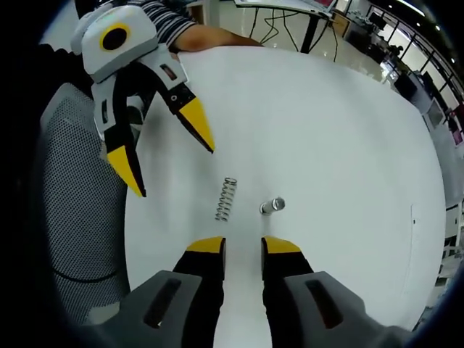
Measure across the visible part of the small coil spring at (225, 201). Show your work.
Physical size ≈ 5.3 cm
Endpoints: (221, 220), (231, 177)
Size in pixels = √((231 − 221)² + (220 − 177)²) = 44 px
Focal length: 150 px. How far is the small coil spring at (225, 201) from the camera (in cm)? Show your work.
Distance = focal length × physical size ÷ size in pixels = 150 × 5.3 ÷ 44 = 18.1 cm
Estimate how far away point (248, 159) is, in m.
0.202
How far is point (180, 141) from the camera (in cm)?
21.1
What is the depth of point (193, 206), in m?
0.181
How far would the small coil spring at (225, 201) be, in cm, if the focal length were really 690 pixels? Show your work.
Distance = focal length × physical size ÷ size in pixels = 690 × 5.3 ÷ 44 = 83.1 cm
